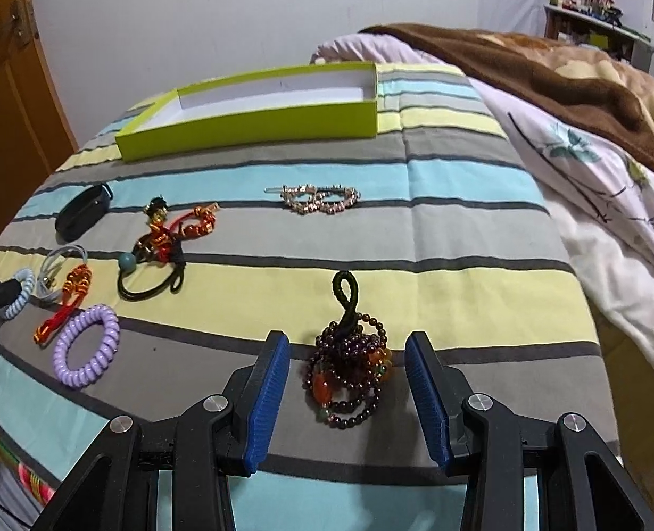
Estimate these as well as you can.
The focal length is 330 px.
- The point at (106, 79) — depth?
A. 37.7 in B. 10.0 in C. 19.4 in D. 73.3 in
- A
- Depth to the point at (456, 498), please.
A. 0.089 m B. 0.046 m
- A
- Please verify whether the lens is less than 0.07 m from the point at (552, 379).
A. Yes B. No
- B
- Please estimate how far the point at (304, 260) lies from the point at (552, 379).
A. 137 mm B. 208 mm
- A
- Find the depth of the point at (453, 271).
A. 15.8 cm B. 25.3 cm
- A
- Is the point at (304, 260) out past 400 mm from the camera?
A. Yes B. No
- B
